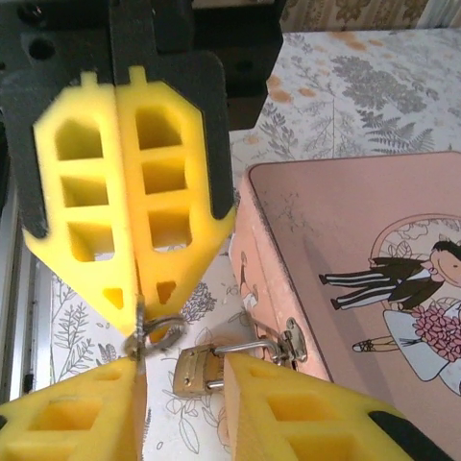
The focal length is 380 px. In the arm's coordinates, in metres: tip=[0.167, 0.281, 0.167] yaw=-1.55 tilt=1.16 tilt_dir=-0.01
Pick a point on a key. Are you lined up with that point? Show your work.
Key: pixel (137, 331)
Going straight down, the gripper lands: below the picture
Offset right in the picture ~ -0.012 m
Offset up in the picture ~ 0.006 m
Picture right, in the arm's axes = (cos(yaw), sin(yaw)) = (cos(-1.55), sin(-1.55)) = (0.021, -1.000)
Picture up, in the arm's axes = (-sin(yaw), cos(yaw)) = (1.000, 0.021)
Move = offset right * picture right + offset up * picture up = -0.012 * (0.021, -1.000) + 0.006 * (1.000, 0.021) = (0.006, 0.012) m
New position = tip + move = (0.167, 0.281) + (0.006, 0.012) = (0.173, 0.293) m
Distance to move = sqrt(0.006**2 + 0.012**2) = 0.013 m
Lined up (within 0.02 m)? 0.013 < 0.02, so yes
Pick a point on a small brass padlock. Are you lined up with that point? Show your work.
Small brass padlock: pixel (196, 370)
Going straight down, the gripper lands: below the picture
Offset right in the picture ~ 0.017 m
Offset up in the picture ~ 0.052 m
Picture right, in the arm's axes = (cos(yaw), sin(yaw)) = (cos(-1.55), sin(-1.55)) = (0.021, -1.000)
Picture up, in the arm's axes = (-sin(yaw), cos(yaw)) = (1.000, 0.021)
Move = offset right * picture right + offset up * picture up = 0.017 * (0.021, -1.000) + 0.052 * (1.000, 0.021) = (0.052, -0.016) m
New position = tip + move = (0.167, 0.281) + (0.052, -0.016) = (0.219, 0.265) m
Distance to move = sqrt(0.052**2 + (-0.016)**2) = 0.054 m
Lined up (within 0.02 m)? 0.054 >= 0.02, so no
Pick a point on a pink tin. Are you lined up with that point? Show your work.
Pink tin: pixel (351, 220)
Going straight down, the gripper lands: below the picture
Offset right in the picture ~ 0.107 m
Offset up in the picture ~ 0.117 m
Picture right, in the arm's axes = (cos(yaw), sin(yaw)) = (cos(-1.55), sin(-1.55)) = (0.021, -1.000)
Picture up, in the arm's axes = (-sin(yaw), cos(yaw)) = (1.000, 0.021)
Move = offset right * picture right + offset up * picture up = 0.107 * (0.021, -1.000) + 0.117 * (1.000, 0.021) = (0.119, -0.105) m
New position = tip + move = (0.167, 0.281) + (0.119, -0.105) = (0.286, 0.176) m
Distance to move = sqrt(0.119**2 + (-0.105)**2) = 0.159 m
Lined up (within 0.02 m)? 0.159 >= 0.02, so no
